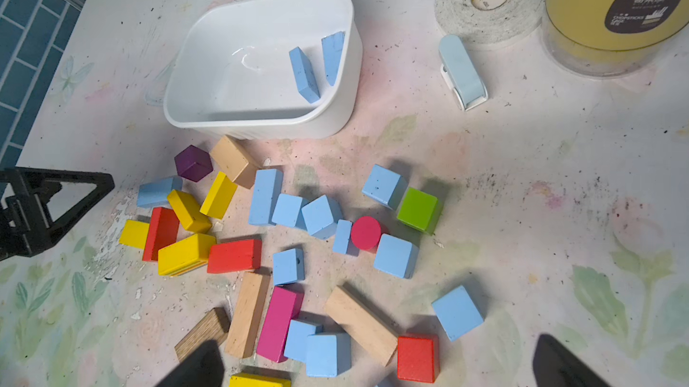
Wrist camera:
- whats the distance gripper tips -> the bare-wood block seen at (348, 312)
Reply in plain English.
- I estimate 22 cm.
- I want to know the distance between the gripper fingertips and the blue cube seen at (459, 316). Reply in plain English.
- The fingertips are 18 cm from the blue cube seen at (459, 316).
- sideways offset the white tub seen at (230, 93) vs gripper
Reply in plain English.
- Approximately 21 cm left.
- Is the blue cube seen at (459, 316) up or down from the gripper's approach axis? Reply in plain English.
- In the gripper frame, pointing straight at the blue cube seen at (459, 316) requires the gripper to move down.
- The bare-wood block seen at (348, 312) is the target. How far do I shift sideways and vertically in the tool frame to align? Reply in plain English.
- The alignment correction needed for the bare-wood block seen at (348, 312) in the gripper's frame is 2 cm left and 16 cm down.
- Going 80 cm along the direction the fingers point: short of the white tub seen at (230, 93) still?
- no
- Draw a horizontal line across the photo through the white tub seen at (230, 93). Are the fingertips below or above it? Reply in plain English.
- The fingertips appear below the white tub seen at (230, 93) in the photo.
